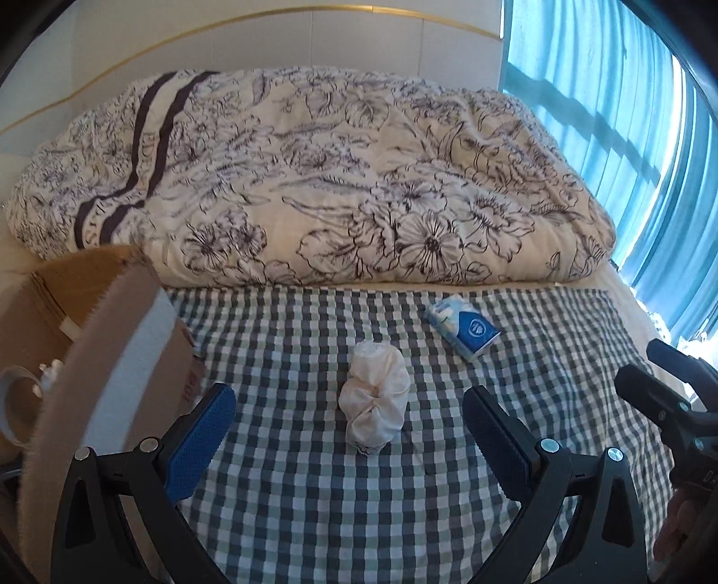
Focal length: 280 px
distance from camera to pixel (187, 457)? I'd say 6.6 cm.
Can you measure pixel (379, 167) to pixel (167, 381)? 39.9 cm or so.
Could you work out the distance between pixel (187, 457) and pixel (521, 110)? I get 74.3 cm.
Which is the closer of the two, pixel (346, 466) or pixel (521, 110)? Pixel (346, 466) sits closer.
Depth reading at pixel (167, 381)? I'd estimate 17.4 cm.
